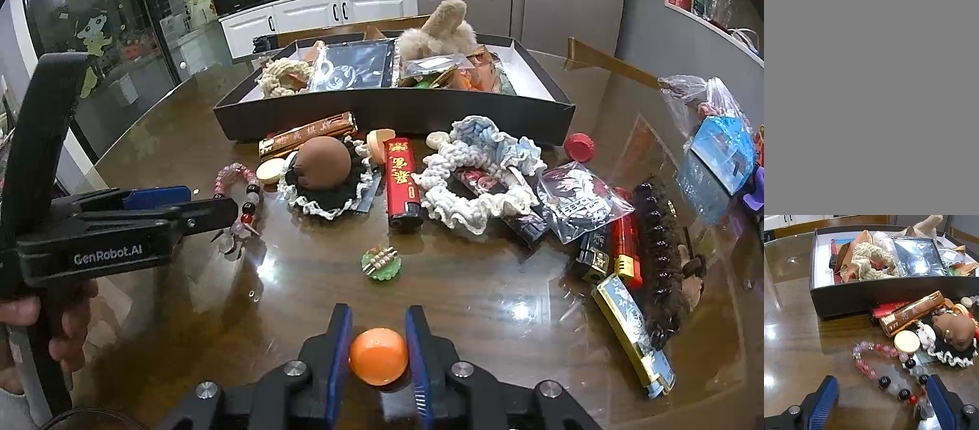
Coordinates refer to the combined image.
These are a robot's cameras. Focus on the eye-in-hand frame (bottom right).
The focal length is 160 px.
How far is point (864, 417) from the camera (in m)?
0.116
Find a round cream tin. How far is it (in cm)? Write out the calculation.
Position in the image: (907, 341)
Endpoints: (898, 333), (915, 351)
Apparent size = sqrt((915 - 898)^2 + (351 - 333)^2) = 25 px
Actual size: about 2.4 cm
Depth = focal length * actual size / apparent size = 160 * 2.4 / 25 = 15.4 cm
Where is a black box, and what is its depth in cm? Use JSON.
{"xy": [904, 291], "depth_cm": 16.8}
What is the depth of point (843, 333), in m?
0.161
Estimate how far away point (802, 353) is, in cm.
14.2
